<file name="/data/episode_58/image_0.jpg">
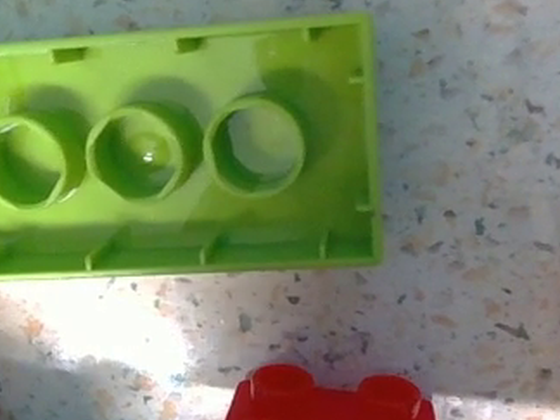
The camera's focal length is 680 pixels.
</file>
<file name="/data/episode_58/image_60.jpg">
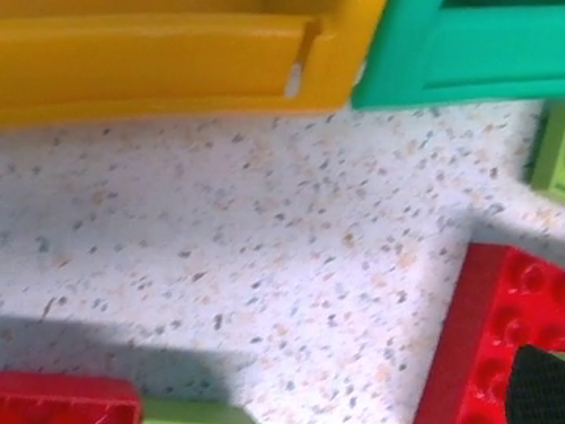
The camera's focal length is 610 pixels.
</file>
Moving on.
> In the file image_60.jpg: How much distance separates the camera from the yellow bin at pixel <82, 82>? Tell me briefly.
Depth: 13.5cm.
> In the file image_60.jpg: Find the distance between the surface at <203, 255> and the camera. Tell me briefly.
17.8cm from the camera.
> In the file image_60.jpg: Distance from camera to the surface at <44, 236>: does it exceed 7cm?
yes
